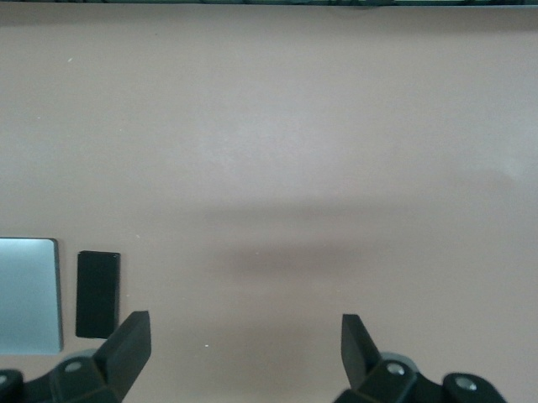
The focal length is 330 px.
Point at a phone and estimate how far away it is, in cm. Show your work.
Pixel: (97, 292)
Opposite edges: (96, 337), (99, 252)
Apparent span = sqrt((99 - 96)**2 + (337 - 252)**2) = 85 px
Actual span ~ 15.7 cm
Distance from the camera = focal length * actual span / apparent span = 330 * 15.7 / 85 = 61.0 cm
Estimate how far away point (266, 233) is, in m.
0.570
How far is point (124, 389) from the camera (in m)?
0.121
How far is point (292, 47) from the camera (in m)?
0.541
